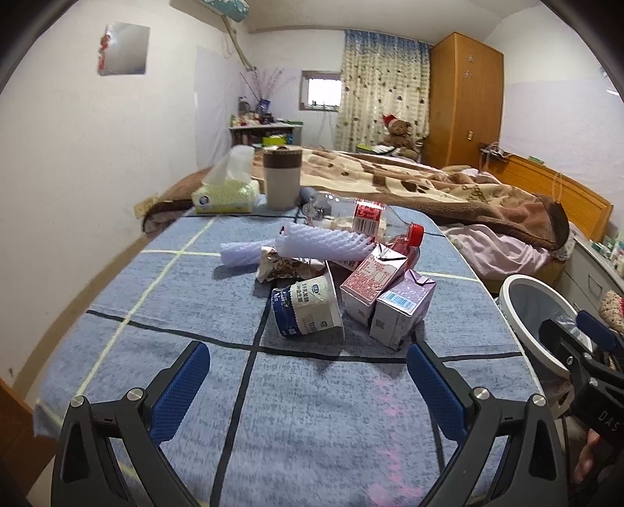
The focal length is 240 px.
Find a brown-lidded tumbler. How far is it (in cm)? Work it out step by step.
Pixel: (282, 178)
Edge pixels: (264, 178), (300, 178)
Apparent size = 300 − 264 = 36 px
Real size ≈ 7.4 cm
Distance = focal length × real size / apparent size = 240 × 7.4 / 36 = 49.3 cm
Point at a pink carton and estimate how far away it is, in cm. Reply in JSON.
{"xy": [373, 279], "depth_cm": 22.0}
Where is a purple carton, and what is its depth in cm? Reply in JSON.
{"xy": [402, 314], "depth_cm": 19.3}
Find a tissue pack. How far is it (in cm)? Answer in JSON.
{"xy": [226, 195], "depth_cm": 45.6}
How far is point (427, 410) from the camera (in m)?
0.161
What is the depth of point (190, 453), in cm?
12.2
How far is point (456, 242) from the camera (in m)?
0.624
